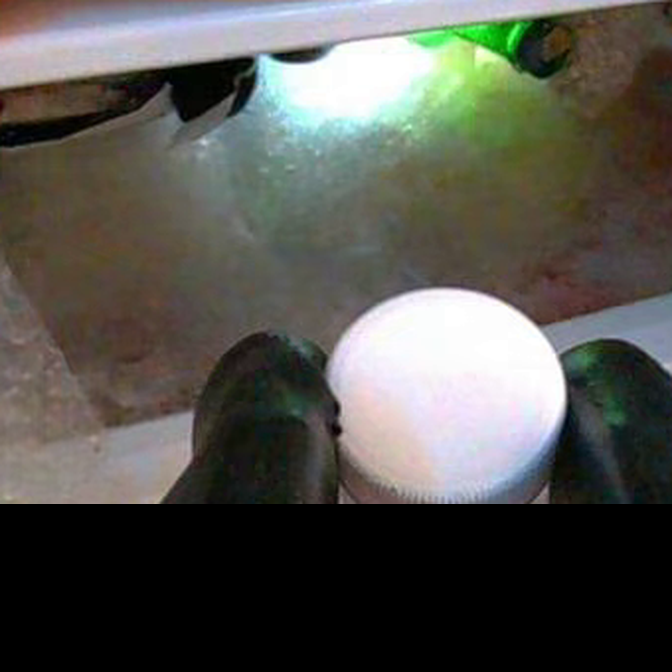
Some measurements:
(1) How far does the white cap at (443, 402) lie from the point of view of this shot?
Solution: 86 mm
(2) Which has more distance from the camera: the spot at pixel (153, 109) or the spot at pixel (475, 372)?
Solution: The spot at pixel (153, 109)
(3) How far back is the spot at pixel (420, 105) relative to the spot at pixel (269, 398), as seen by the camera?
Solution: 358 mm
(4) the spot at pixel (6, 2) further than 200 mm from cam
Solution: No
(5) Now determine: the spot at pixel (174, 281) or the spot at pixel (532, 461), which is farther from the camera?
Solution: The spot at pixel (174, 281)
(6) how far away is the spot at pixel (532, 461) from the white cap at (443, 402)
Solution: 11 mm
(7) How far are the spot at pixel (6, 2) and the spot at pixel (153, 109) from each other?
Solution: 278 mm
